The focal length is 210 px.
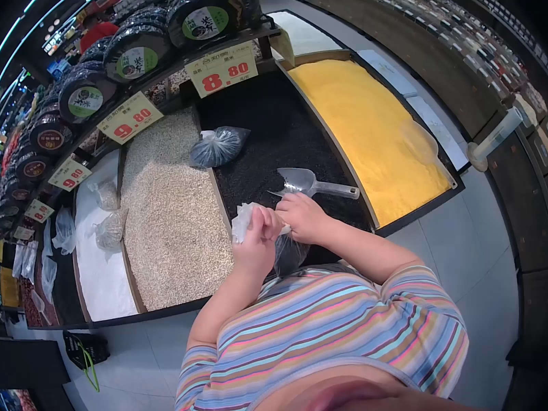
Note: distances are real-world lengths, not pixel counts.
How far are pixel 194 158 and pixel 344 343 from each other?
1.988ft

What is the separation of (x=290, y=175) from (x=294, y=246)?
276mm

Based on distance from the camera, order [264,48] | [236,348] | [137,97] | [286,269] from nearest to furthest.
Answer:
1. [236,348]
2. [286,269]
3. [137,97]
4. [264,48]

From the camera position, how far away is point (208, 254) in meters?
0.587

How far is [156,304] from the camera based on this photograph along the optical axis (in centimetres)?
55.2

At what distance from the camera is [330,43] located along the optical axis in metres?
0.811

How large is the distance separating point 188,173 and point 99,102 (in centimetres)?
39.8

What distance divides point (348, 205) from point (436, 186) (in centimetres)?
34.3

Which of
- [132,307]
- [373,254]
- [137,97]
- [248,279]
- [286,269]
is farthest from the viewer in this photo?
[132,307]

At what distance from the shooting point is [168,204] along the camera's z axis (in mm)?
615

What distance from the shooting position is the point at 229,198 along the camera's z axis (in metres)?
0.604

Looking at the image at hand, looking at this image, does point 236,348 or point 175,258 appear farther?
point 175,258

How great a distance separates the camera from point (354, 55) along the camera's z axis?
762 mm

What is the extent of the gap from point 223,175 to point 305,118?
32.7 cm

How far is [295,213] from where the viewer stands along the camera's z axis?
1.271ft

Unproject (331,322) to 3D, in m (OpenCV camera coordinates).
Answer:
(0.074, 0.145, 0.226)

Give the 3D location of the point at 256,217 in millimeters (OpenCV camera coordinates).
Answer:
(-24, 17, 284)

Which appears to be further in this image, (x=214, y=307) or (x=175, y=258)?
(x=175, y=258)

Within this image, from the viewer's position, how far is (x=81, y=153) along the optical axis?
0.678 metres

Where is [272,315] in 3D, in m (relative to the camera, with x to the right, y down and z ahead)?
(-0.001, 0.157, 0.274)

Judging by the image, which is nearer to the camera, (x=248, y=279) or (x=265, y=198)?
(x=248, y=279)

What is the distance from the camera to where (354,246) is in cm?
36.6

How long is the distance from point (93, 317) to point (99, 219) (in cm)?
44.7
